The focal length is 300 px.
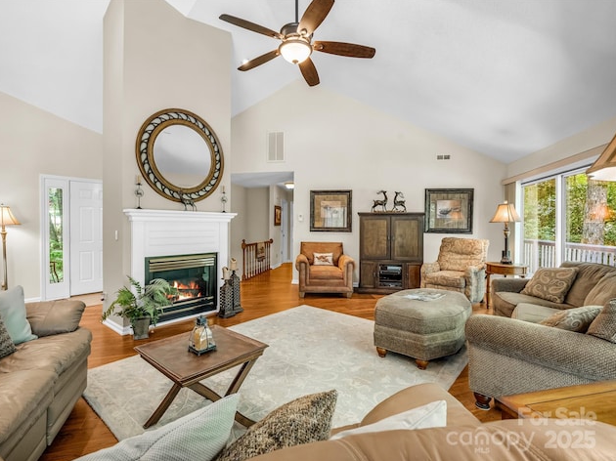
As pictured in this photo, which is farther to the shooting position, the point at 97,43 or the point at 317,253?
the point at 317,253

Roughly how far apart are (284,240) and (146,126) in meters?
6.43

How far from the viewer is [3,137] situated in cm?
427

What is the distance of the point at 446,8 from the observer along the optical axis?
9.34 ft

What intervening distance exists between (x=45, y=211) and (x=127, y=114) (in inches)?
103

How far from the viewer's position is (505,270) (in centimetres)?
400

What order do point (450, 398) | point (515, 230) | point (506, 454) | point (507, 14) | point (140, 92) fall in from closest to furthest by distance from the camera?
1. point (506, 454)
2. point (450, 398)
3. point (507, 14)
4. point (140, 92)
5. point (515, 230)

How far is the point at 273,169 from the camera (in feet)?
20.4

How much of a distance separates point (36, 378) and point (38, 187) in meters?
4.44

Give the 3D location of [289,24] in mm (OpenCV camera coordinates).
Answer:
(-166, -1889, 2767)

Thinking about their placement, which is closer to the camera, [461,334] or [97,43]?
[461,334]

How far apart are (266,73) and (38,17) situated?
10.1ft

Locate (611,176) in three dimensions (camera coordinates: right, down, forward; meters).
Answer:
(1.86, -0.33, 1.86)

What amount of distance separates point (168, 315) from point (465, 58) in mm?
4562

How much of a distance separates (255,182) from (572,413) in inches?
269

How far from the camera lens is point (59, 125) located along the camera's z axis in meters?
4.76

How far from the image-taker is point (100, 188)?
5.37 metres

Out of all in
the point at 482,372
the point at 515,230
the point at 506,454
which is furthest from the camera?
the point at 515,230

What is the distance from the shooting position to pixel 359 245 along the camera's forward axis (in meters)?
5.73

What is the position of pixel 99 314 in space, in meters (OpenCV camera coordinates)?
(-2.81, 1.14, 4.04)

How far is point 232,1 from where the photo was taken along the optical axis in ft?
12.7

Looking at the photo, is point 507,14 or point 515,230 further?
point 515,230

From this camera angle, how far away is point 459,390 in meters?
2.26
